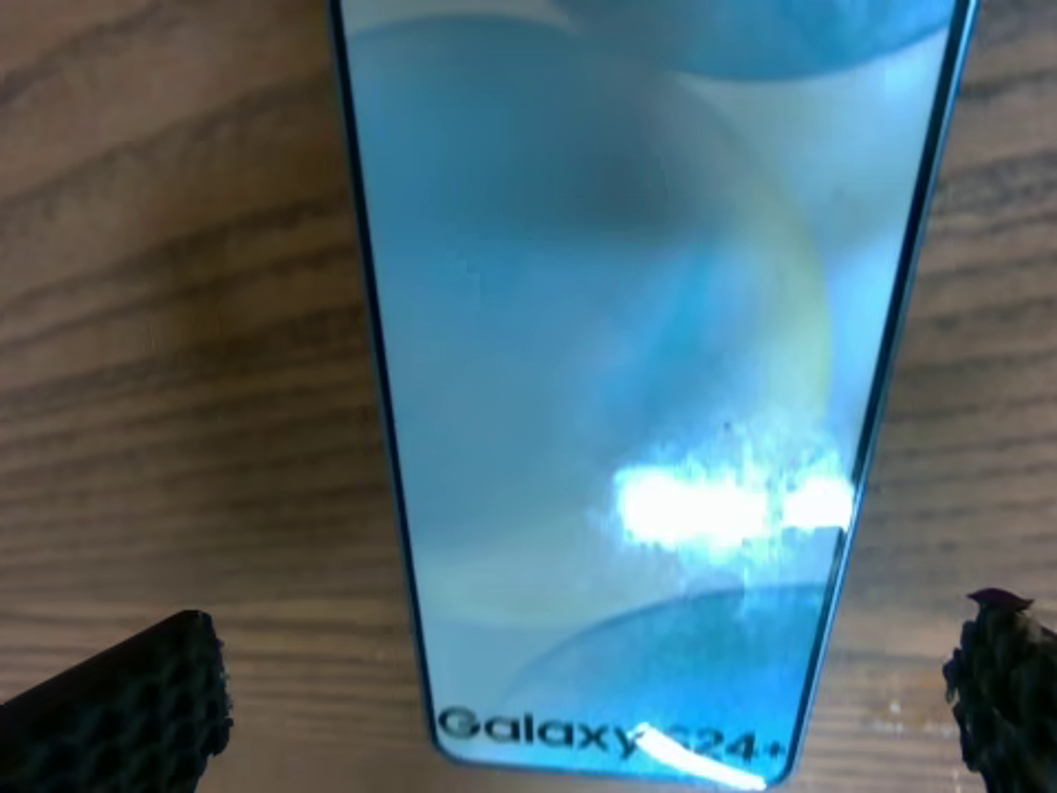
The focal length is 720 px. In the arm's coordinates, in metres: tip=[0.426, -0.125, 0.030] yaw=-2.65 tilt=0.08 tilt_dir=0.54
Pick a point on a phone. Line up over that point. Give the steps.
Phone: pixel (644, 168)
Spot straight below the gripper: (577, 529)
Error right in the image ≈ 0.007 m
Error up in the image ≈ 0.058 m
Image right, in the arm's axes = (cos(yaw), sin(yaw)) = (cos(-2.65), sin(-2.65)) = (-0.882, -0.472)
Image up, in the arm's axes = (-sin(yaw), cos(yaw)) = (0.472, -0.882)
Move = error right · image right + error up · image up = 0.007 · (-0.882, -0.472) + 0.058 · (0.472, -0.882) = (0.021, -0.054) m
New position = tip + move = (0.426, -0.125) + (0.021, -0.054) = (0.447, -0.179) m
Distance to move = √(0.021² + (-0.054)²) = 0.058 m
Lined up before moving (within 0.02 m)? 0.058 ≥ 0.02, so no
